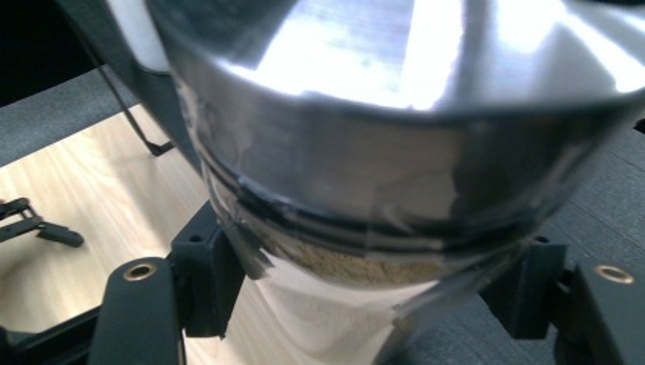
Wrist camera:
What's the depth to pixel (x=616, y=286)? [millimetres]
Roughly 62 mm

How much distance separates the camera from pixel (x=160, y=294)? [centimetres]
Roughly 6.1 cm

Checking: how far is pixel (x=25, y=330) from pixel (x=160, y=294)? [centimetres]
Roughly 38.0 cm

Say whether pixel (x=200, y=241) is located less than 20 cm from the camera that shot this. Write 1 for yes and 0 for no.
1

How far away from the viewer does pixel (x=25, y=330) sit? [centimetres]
Roughly 31.6 cm

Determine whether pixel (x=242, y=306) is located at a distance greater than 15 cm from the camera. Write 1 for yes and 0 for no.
1

